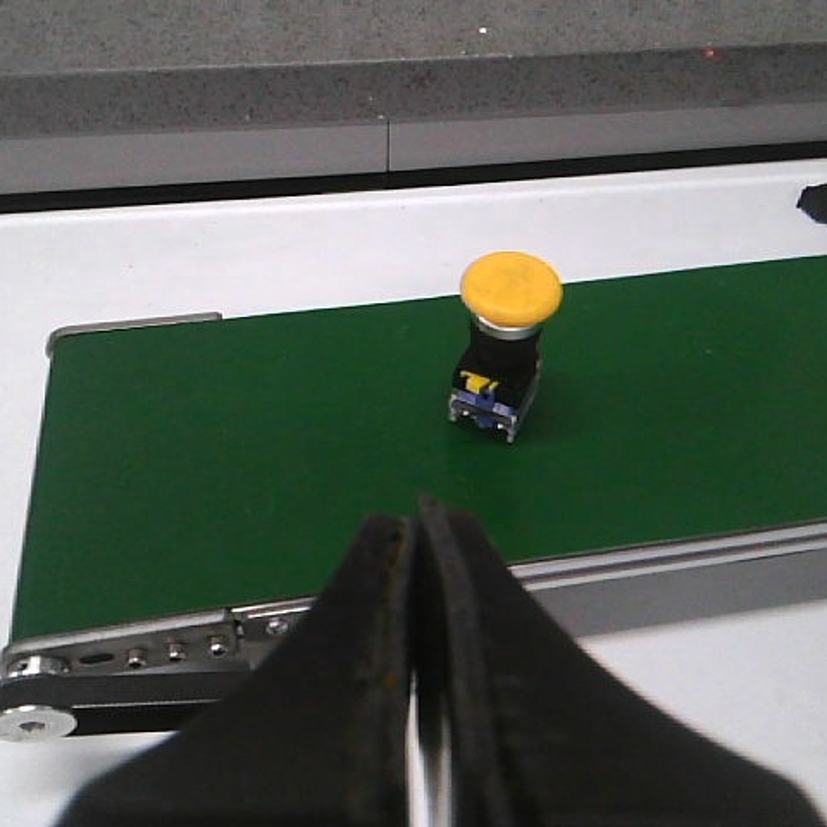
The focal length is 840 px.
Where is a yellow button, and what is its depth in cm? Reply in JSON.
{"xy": [510, 288], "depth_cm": 30.6}
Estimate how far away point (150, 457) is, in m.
0.351
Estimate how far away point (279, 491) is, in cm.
34.1
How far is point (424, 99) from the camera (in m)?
0.540
